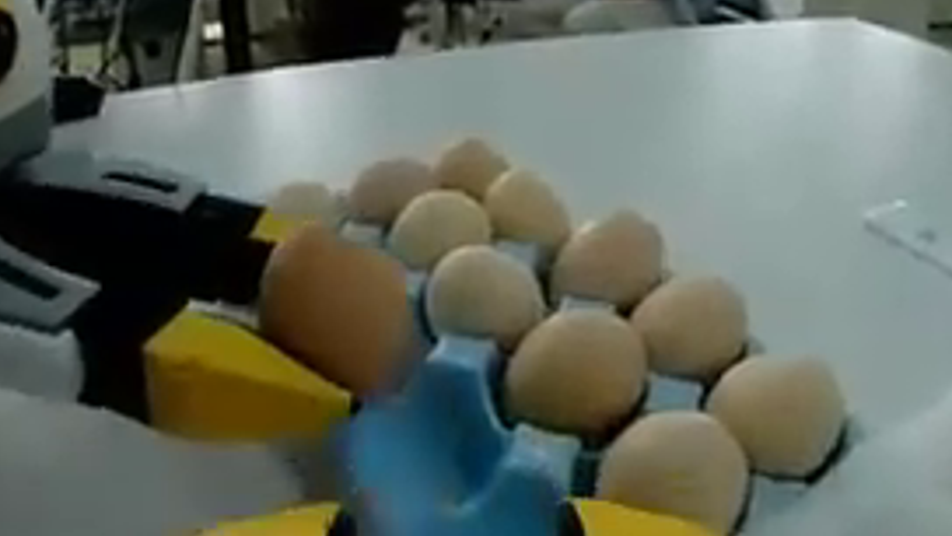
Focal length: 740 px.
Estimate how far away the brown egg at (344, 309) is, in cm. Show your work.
Real span ≈ 4.2 cm
Edge pixels: (267, 263), (411, 349)
Span in the image = √((411 - 267)² + (349 - 263)²) = 168 px
Distance = focal length · real span / span in the image = 740 · 4.2 / 168 = 18.5 cm
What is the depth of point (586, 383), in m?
0.206
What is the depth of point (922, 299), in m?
0.318
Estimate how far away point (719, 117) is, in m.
0.573
